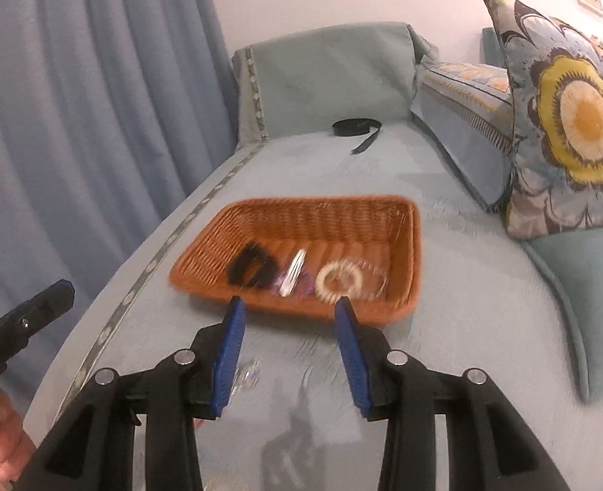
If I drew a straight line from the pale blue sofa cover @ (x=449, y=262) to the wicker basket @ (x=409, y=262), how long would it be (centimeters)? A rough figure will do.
Just about 12 cm.
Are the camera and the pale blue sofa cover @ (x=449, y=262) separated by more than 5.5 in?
Yes.
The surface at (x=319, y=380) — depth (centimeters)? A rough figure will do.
I'd say 24 cm.
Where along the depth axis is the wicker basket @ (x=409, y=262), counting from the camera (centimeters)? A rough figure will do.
25 cm.
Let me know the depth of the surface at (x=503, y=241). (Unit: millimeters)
Somewhere near 345 mm.
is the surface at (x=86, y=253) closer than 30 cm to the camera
No.
